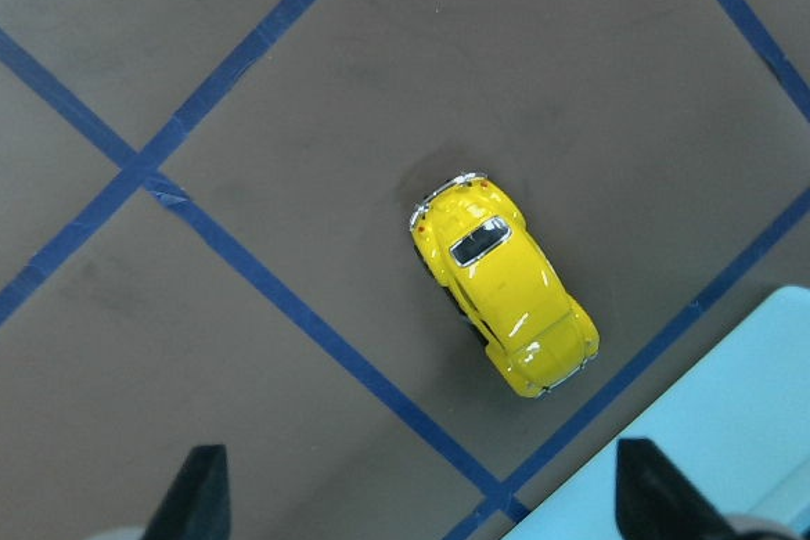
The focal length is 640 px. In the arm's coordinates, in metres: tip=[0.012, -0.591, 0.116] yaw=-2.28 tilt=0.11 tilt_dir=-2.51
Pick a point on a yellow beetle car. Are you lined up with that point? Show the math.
Yellow beetle car: at (475, 247)
Spot straight below the gripper: (364, 306)
Gap right in the image ≈ 0.045 m
Gap up in the image ≈ 0.032 m
Image right, in the arm's axes = (cos(yaw), sin(yaw)) = (cos(-2.28), sin(-2.28)) = (-0.651, -0.759)
Image up, in the arm's axes = (-sin(yaw), cos(yaw)) = (0.759, -0.651)
Move = gap right × image right + gap up × image up = 0.045 × (-0.651, -0.759) + 0.032 × (0.759, -0.651) = (-0.005, -0.055) m
New position = tip + move = (0.012, -0.591) + (-0.005, -0.055) = (0.007, -0.646) m
Distance to move = √((-0.005)² + (-0.055)²) = 0.055 m
Lined up (within 0.02 m)? 0.055 ≥ 0.02, so no
